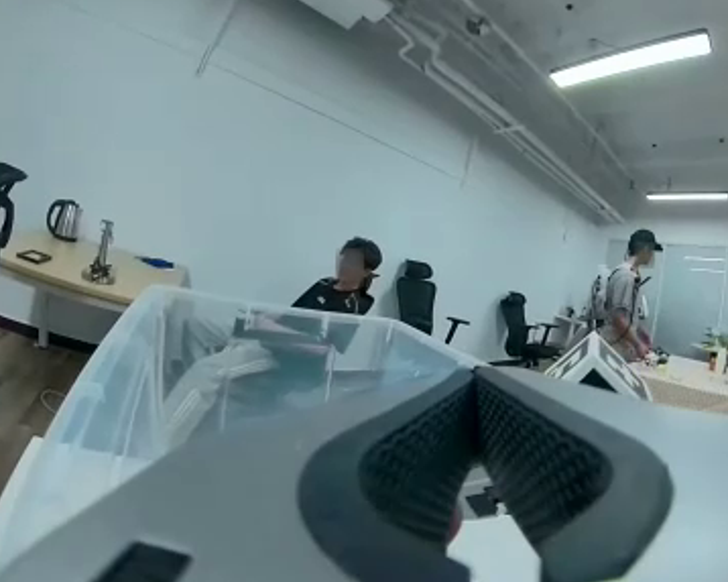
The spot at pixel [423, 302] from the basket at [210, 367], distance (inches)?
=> roughly 94.5 inches
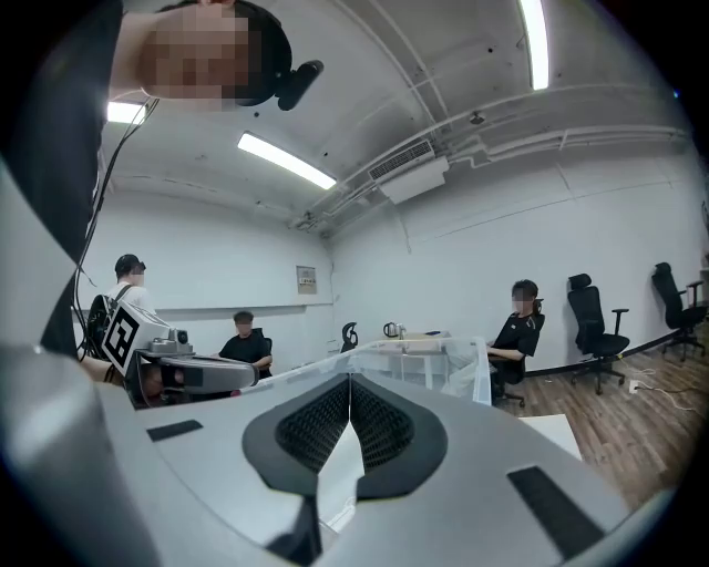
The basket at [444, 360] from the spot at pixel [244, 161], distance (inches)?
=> roughly 114.3 inches
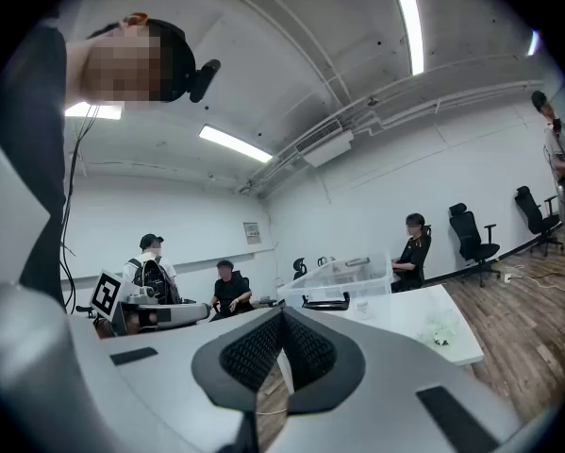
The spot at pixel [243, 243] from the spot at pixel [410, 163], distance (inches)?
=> roughly 148.7 inches
